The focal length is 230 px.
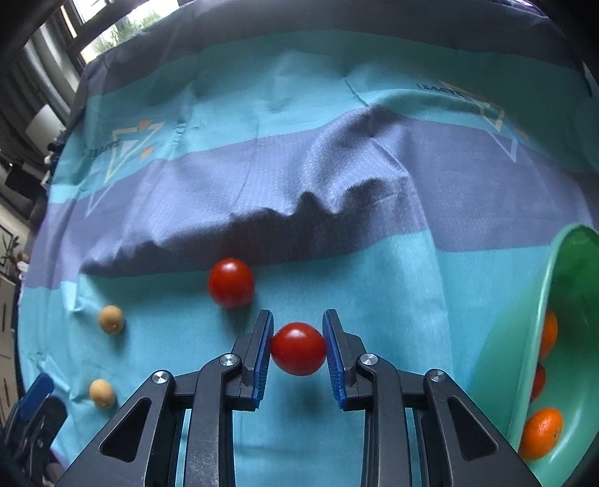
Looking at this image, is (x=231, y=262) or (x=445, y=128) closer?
(x=231, y=262)

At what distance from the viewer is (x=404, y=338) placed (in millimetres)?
104

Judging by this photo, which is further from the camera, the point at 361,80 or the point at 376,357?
the point at 361,80

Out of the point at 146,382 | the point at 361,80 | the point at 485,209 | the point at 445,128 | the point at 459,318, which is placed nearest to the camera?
the point at 146,382

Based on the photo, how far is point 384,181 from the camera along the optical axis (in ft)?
0.44

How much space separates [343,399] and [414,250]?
8.7 cm

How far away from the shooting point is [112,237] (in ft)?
0.60

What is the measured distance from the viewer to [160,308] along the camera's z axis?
0.522 ft

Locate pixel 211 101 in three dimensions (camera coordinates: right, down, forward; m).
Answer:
(-0.130, -0.234, 0.272)

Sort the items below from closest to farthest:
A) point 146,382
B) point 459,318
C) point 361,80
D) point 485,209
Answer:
point 146,382 < point 459,318 < point 485,209 < point 361,80

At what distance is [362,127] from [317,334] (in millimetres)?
180

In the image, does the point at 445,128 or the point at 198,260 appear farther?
the point at 445,128

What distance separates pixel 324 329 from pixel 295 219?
0.222ft

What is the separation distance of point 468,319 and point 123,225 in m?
0.31

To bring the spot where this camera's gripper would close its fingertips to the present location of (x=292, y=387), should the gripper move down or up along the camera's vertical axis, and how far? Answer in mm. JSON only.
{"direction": "down", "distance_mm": 43}

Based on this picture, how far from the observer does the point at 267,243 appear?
0.15m

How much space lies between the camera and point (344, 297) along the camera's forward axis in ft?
0.46

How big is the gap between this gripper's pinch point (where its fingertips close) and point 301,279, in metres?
0.03

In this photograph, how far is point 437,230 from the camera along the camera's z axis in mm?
150

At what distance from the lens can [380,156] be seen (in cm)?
16.1

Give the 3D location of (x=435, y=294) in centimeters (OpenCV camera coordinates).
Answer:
(7.0, 1.9, 10.2)

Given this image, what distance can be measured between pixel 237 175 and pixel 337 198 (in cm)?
10.0

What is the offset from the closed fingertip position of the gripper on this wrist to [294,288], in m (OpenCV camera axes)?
(-0.003, -0.016, 0.020)

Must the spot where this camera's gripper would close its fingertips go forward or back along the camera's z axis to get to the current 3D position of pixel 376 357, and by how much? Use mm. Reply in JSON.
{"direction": "back", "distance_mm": 51}

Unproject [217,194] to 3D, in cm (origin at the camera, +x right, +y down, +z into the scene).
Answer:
(-6.5, -5.0, 17.4)

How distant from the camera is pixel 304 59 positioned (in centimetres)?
25.9

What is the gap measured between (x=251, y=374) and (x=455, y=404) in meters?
0.07
